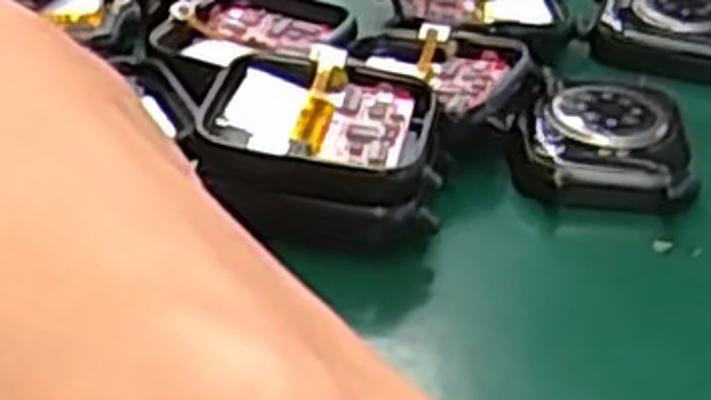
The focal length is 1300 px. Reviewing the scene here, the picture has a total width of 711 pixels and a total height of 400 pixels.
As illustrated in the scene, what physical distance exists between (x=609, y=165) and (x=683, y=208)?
1.7 centimetres

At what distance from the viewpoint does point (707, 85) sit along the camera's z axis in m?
0.308

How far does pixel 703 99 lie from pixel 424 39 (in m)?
0.071

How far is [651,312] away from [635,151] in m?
0.040

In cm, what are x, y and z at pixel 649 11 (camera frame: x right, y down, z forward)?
(7.2, -4.6, 31.7)

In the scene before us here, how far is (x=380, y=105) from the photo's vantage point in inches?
9.96

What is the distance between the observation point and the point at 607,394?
211 millimetres

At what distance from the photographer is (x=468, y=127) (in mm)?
261

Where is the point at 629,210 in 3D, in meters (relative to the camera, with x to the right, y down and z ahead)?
(0.055, 0.002, 0.259)

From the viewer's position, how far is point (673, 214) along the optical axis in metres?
0.256

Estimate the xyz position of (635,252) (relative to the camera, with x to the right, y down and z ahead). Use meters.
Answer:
(0.054, 0.010, 0.251)

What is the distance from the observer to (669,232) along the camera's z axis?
0.253 meters

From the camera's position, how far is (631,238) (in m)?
0.255

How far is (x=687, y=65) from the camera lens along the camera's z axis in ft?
1.005

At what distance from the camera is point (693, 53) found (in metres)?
0.306

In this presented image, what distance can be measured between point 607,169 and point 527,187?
1.6cm
